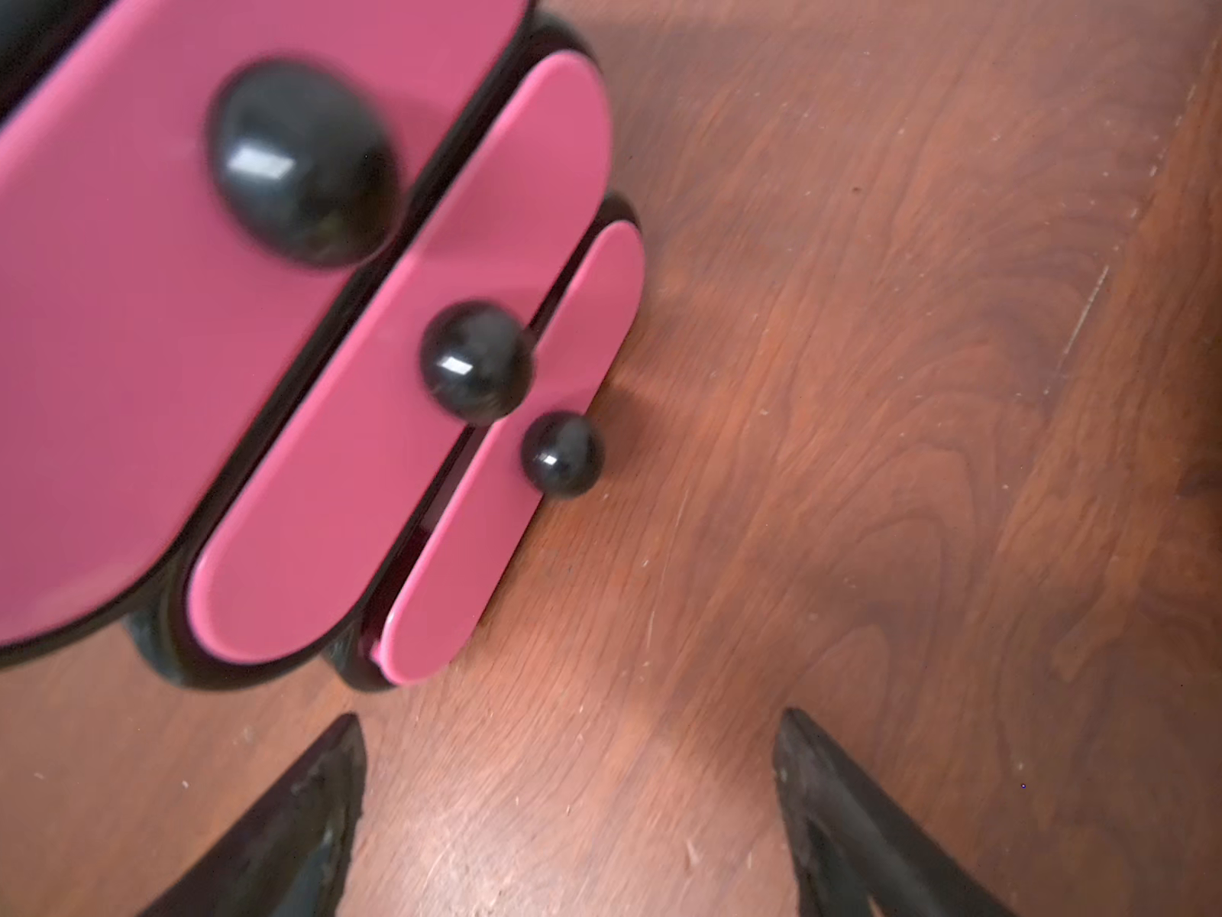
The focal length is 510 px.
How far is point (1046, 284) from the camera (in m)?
0.184
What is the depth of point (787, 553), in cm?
17.9
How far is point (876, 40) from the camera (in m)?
0.251
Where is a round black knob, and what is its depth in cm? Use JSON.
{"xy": [305, 166], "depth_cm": 8.2}
